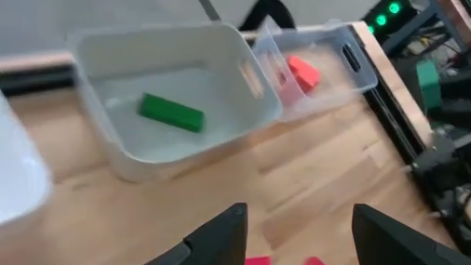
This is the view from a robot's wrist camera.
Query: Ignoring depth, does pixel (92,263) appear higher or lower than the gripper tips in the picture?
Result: lower
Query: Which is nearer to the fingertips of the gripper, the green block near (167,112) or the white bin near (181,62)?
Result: green block
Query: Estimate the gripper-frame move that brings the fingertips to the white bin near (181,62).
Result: left by 138 mm / up by 49 mm / forward by 320 mm
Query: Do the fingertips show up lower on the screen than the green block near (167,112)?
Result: yes
